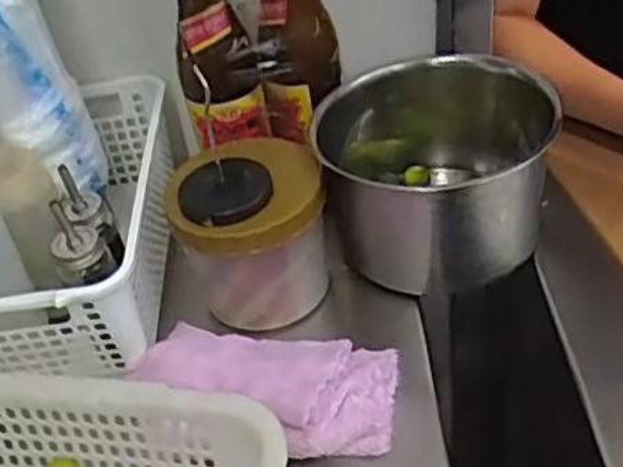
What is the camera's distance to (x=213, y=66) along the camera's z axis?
0.65m

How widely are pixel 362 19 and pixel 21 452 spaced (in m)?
0.57

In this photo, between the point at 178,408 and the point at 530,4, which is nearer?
the point at 178,408

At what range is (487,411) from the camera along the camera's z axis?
1053mm

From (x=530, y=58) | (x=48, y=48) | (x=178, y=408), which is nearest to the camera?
(x=178, y=408)

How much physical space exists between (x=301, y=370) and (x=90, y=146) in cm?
26.5

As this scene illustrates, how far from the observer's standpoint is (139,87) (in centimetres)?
74.0

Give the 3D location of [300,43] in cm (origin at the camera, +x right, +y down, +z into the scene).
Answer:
(-0.9, -15.5, 64.9)

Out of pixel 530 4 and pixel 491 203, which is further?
pixel 530 4

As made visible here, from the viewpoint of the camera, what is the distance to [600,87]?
0.77 metres

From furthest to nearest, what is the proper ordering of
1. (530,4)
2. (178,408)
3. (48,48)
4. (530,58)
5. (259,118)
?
(530,4), (530,58), (259,118), (48,48), (178,408)

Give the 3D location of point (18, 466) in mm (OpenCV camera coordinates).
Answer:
(-193, 153, 525)

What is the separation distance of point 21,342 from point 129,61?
0.28 metres

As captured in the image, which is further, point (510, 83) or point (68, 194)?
point (510, 83)

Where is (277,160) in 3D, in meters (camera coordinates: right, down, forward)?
(-0.029, -0.061, 0.666)

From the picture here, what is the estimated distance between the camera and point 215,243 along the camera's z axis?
57.8cm

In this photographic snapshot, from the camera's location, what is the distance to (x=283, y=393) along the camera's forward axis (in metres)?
0.56

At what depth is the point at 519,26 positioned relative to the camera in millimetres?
782

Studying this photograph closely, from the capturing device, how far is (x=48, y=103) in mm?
619

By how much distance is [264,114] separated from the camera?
698 mm

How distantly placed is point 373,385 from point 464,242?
0.441 feet

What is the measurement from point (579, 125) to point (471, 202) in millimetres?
270

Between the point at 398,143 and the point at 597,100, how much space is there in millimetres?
199
